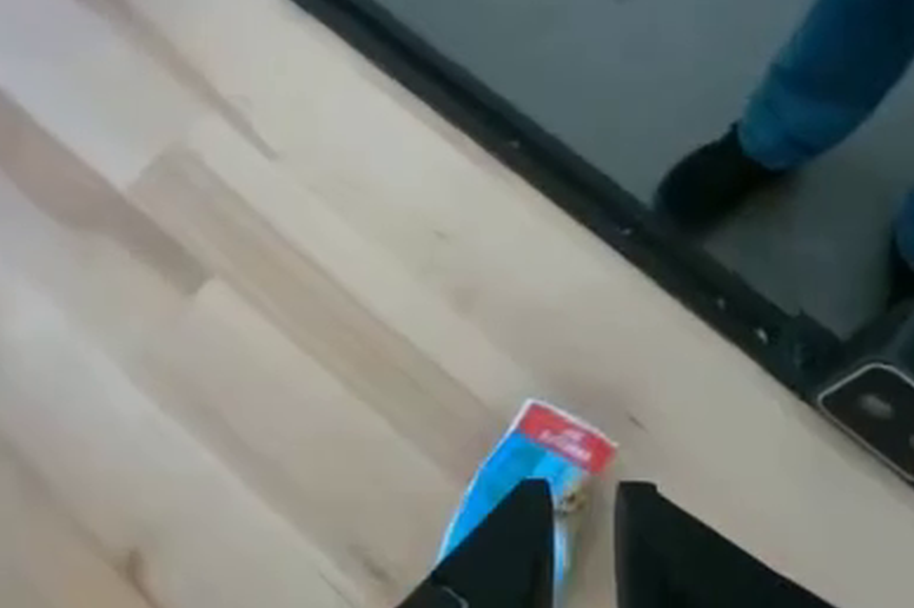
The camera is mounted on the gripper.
If the robot picked up the black frame rail at <743, 302>, it would carry it to the blue granola bar at <550, 453> by moving it to the left in the frame.
Considering only the image's vertical axis, the way the blue granola bar at <550, 453> lies from the black frame rail at <743, 302> is down.
